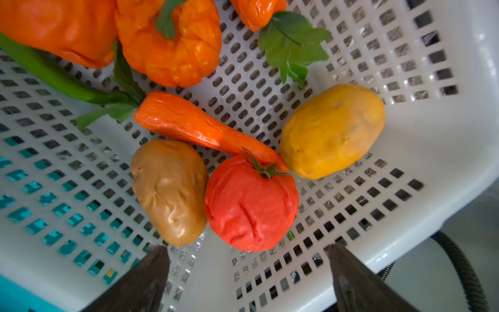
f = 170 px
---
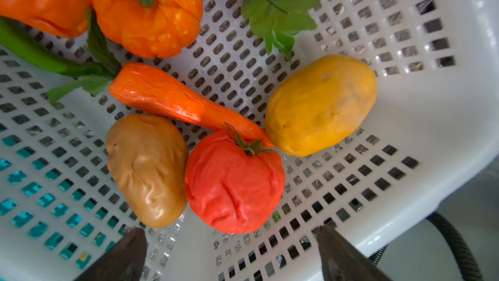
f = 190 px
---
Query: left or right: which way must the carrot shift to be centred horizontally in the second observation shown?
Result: right
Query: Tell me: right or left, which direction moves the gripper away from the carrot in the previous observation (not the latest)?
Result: right
